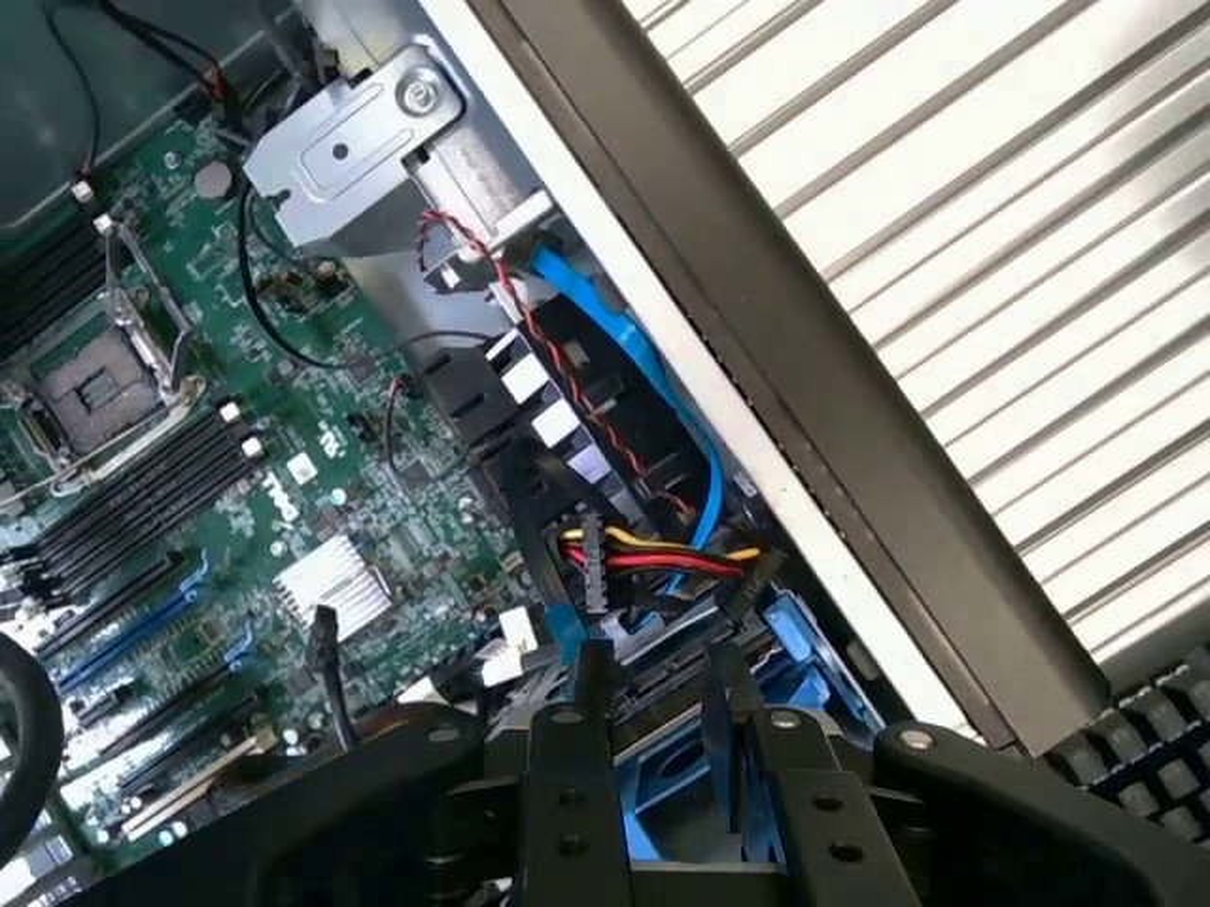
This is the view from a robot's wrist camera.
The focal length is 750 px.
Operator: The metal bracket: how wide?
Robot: 4.8 centimetres
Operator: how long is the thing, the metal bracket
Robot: 7.7 centimetres
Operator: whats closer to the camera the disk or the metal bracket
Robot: the disk
